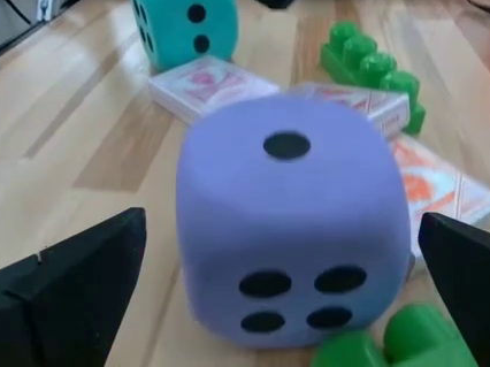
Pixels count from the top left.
Do you know how wide the purple die is? No need to be exact. Say it as you would aloud.
Answer:
eight centimetres
Need the farther of the purple die and the lime eight-stud brick near (360, 67) from the camera.
Answer:
the lime eight-stud brick
Report the point-to-point distance between the lime eight-stud brick near (360, 67) and the purple die near (293, 227). No need to be exact. Say it as you would aloud.
Answer:
twenty-one centimetres
